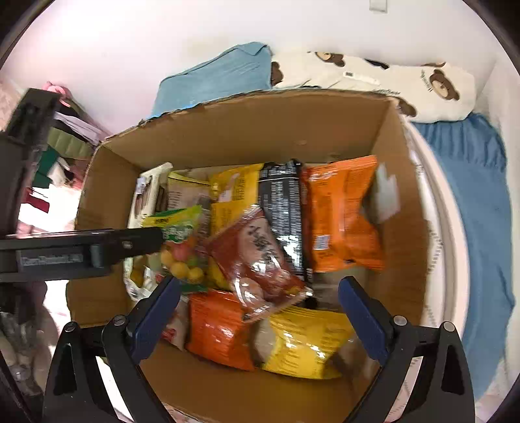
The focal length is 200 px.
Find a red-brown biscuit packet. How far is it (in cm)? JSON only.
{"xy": [246, 252], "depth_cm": 19.7}
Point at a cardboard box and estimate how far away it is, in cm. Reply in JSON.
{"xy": [307, 125], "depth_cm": 17.6}
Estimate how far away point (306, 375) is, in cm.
15.4
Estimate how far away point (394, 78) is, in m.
0.596
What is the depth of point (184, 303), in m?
0.220
